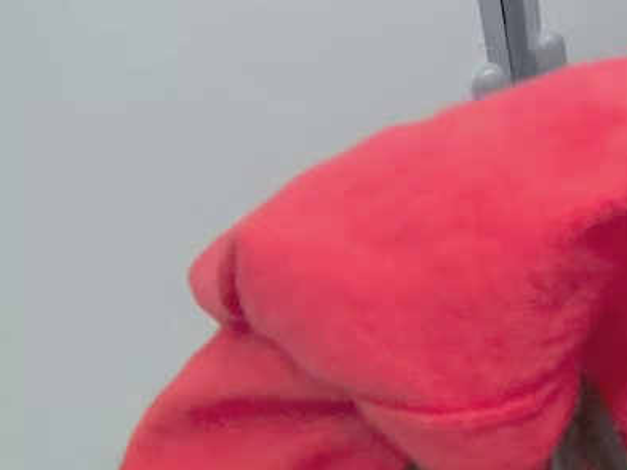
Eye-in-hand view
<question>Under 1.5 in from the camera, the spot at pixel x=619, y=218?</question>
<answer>no</answer>
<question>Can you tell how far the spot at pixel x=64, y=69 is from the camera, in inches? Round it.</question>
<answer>22</answer>
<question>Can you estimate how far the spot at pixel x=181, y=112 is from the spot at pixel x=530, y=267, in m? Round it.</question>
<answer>0.56</answer>
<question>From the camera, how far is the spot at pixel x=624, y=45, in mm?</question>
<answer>825</answer>
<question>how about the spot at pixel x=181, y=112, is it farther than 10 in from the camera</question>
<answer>yes</answer>
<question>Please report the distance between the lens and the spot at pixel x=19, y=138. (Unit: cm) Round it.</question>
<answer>57</answer>
